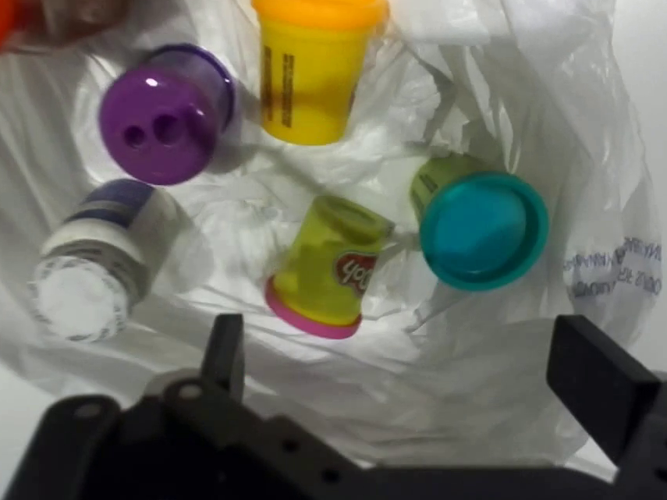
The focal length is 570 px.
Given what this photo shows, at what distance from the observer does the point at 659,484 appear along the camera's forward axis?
8.7cm

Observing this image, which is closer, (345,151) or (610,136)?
(610,136)

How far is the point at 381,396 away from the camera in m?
0.32

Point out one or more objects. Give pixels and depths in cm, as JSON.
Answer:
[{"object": "pink-lidded tub", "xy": [328, 268], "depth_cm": 26.0}, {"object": "yellow tub", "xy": [313, 72], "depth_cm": 21.4}, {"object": "teal-lidded tub", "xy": [475, 225], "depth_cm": 23.3}, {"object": "white bottle", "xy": [105, 249], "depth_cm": 21.9}, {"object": "white plastic bag", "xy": [467, 377], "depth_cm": 30.2}, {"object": "purple container", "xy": [163, 118], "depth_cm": 21.1}]

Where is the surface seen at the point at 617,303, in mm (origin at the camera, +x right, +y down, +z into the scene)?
(103, 19, 216)

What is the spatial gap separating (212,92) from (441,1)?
3.68 inches

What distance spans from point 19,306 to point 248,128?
12.6 cm

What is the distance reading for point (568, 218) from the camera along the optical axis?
22.6 cm

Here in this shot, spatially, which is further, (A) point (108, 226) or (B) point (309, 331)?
(B) point (309, 331)

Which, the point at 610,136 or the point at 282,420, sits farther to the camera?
the point at 610,136

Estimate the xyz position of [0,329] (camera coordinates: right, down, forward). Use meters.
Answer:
(-0.132, 0.032, 0.217)

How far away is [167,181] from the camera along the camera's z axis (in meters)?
0.22

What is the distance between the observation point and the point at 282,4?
0.20 m

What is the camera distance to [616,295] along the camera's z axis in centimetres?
21.6

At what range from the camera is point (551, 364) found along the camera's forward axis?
164 millimetres

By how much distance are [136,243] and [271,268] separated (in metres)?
0.09

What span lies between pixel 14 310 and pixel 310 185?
0.467 feet

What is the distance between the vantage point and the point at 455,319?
12.02 inches
